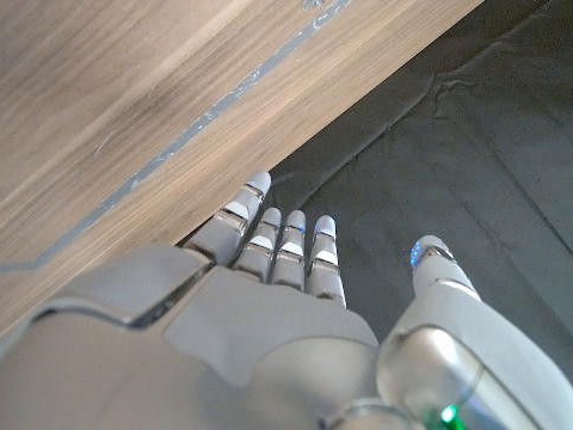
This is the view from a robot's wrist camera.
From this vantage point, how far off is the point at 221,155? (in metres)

Looking through the camera, the point at 221,155 is about 0.388 metres away.

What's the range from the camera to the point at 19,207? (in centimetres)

The depth of the point at 19,207 is 25.6 centimetres.

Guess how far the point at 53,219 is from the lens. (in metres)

The camera is separated from the point at 53,219 by 0.294 metres.

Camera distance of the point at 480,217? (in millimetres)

The distance between the lens and the point at 480,217 is 450 millimetres.

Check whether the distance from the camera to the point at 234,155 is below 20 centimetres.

no

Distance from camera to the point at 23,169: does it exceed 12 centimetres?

yes

